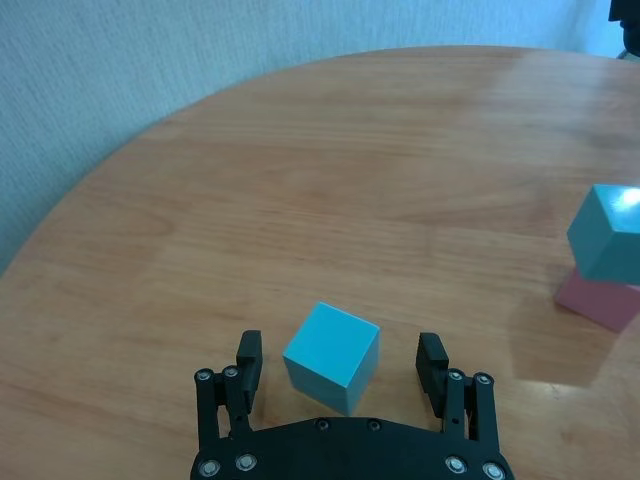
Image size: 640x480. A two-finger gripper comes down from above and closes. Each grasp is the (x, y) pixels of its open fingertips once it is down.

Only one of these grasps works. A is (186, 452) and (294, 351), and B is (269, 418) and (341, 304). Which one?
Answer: B

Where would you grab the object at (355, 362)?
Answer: [[286, 344], [389, 395]]

